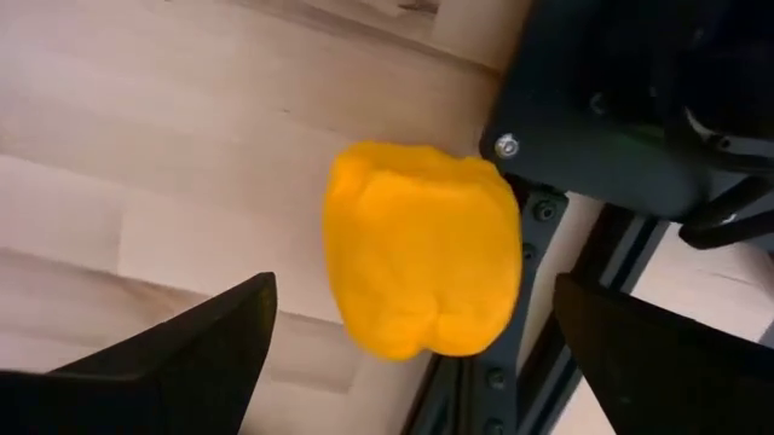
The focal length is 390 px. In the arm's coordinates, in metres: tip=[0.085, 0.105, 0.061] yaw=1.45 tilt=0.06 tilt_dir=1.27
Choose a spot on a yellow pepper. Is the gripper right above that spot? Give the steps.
Yellow pepper: at (422, 247)
Spot straight below the gripper: (414, 263)
Gap right in the image ≈ 0.002 m
Gap up in the image ≈ 0.004 m
Image right, in the arm's axes = (cos(yaw), sin(yaw)) = (cos(1.45), sin(1.45)) = (0.121, 0.993)
Image up, in the arm's axes = (-sin(yaw), cos(yaw)) = (-0.993, 0.121)
Move = gap right × image right + gap up × image up = 0.002 × (0.121, 0.993) + 0.004 × (-0.993, 0.121) = (-0.004, 0.002) m
New position = tip + move = (0.085, 0.105) + (-0.004, 0.002) = (0.081, 0.107) m
Distance to move = √((-0.004)² + 0.002²) = 0.004 m
Lined up (within 0.02 m)? 0.004 < 0.02, so yes
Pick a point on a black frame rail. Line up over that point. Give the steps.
Black frame rail: at (628, 249)
Spot straight below the gripper: (414, 263)
Gap right in the image ≈ 0.108 m
Gap up in the image ≈ -0.022 m (measured parallel to the ground, though from here the point appears above the landing spot)
Image right, in the arm's axes = (cos(yaw), sin(yaw)) = (cos(1.45), sin(1.45)) = (0.121, 0.993)
Image up, in the arm's axes = (-sin(yaw), cos(yaw)) = (-0.993, 0.121)
Move = gap right × image right + gap up × image up = 0.108 × (0.121, 0.993) + (-0.022) × (-0.993, 0.121) = (0.035, 0.105) m
New position = tip + move = (0.085, 0.105) + (0.035, 0.105) = (0.120, 0.210) m
Distance to move = √(0.035² + 0.105²) = 0.111 m
Lined up to begin with (within 0.02 m)? 0.111 ≥ 0.02, so no
